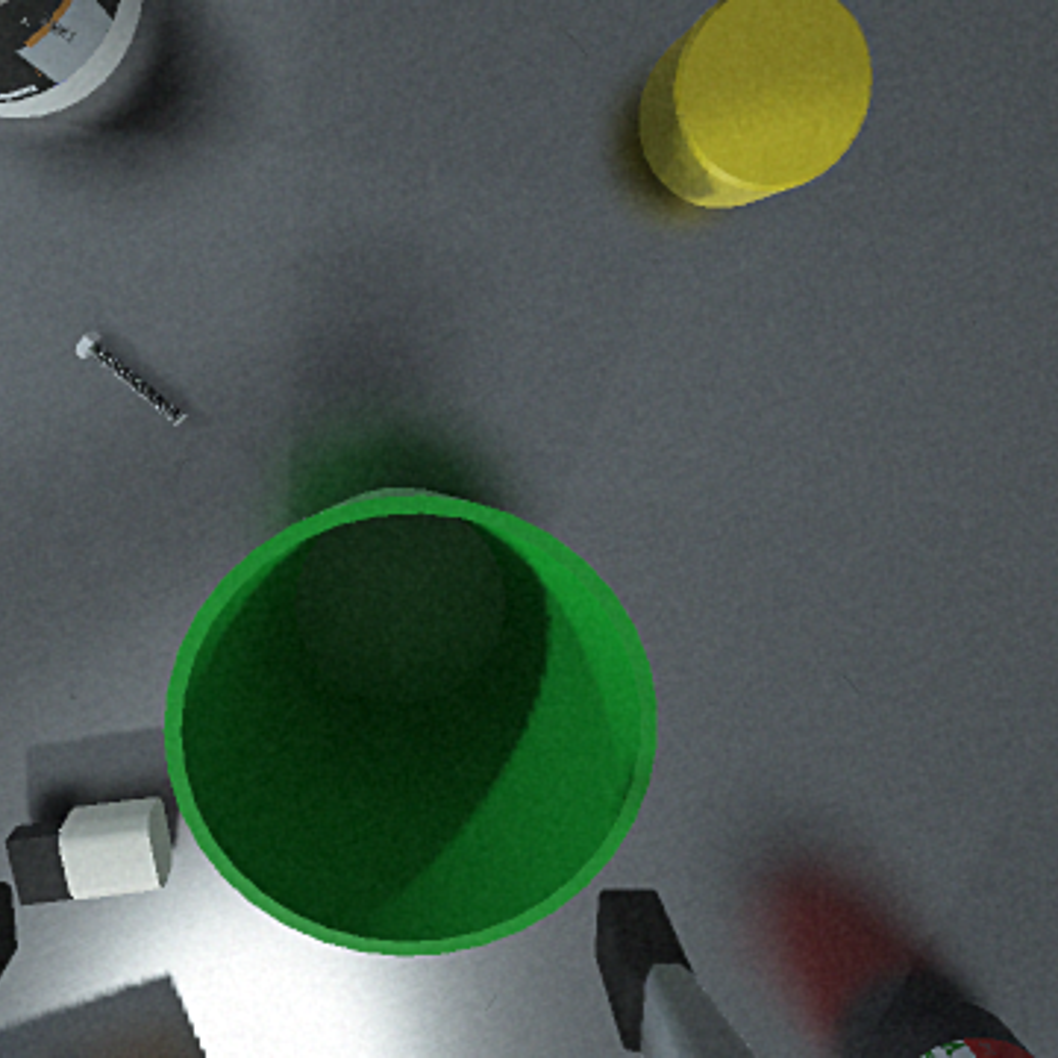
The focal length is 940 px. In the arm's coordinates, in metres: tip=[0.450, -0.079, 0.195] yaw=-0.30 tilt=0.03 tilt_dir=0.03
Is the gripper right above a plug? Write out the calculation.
Plug: pixel (92, 853)
Spot straight below the gripper: (345, 586)
Error right in the image ~ -0.066 m
Error up in the image ~ -0.068 m
Image right, in the arm's axes = (cos(yaw), sin(yaw)) = (cos(-0.30), sin(-0.30)) = (0.955, -0.296)
Image up, in the arm's axes = (-sin(yaw), cos(yaw)) = (0.296, 0.955)
Move = error right * image right + error up * image up = -0.066 * (0.955, -0.296) + (-0.068) * (0.296, 0.955) = (-0.083, -0.045) m
Goal = tip + move = (0.450, -0.079) + (-0.083, -0.045) = (0.367, -0.124) m
Distance to move = sqrt((-0.083)**2 + (-0.045)**2) = 0.094 m
Lined up (within 0.02 m)? 0.094 >= 0.02, so no
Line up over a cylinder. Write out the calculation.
Cylinder: pixel (756, 98)
Spot straight below the gripper: (345, 586)
Error right in the image ~ 0.087 m
Error up in the image ~ 0.113 m
Image right, in the arm's axes = (cos(yaw), sin(yaw)) = (cos(-0.30), sin(-0.30)) = (0.955, -0.296)
Image up, in the arm's axes = (-sin(yaw), cos(yaw)) = (0.296, 0.955)
Move = error right * image right + error up * image up = 0.087 * (0.955, -0.296) + 0.113 * (0.296, 0.955) = (0.117, 0.082) m
Goal = tip + move = (0.450, -0.079) + (0.117, 0.082) = (0.567, 0.003) m
Distance to move = sqrt(0.117**2 + 0.082**2) = 0.143 m
Already lined up (within 0.02 m)? 0.143 >= 0.02, so no
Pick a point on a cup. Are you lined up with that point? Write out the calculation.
Cup: pixel (409, 724)
Spot straight below the gripper: (345, 586)
Error right in the image ~ 0.016 m
Error up in the image ~ -0.034 m
Image right, in the arm's axes = (cos(yaw), sin(yaw)) = (cos(-0.30), sin(-0.30)) = (0.955, -0.296)
Image up, in the arm's axes = (-sin(yaw), cos(yaw)) = (0.296, 0.955)
Move = error right * image right + error up * image up = 0.016 * (0.955, -0.296) + (-0.034) * (0.296, 0.955) = (0.005, -0.037) m
Goal = tip + move = (0.450, -0.079) + (0.005, -0.037) = (0.455, -0.116) m
Distance to move = sqrt(0.005**2 + (-0.037)**2) = 0.037 m
Lined up (within 0.02 m)? 0.037 >= 0.02, so no
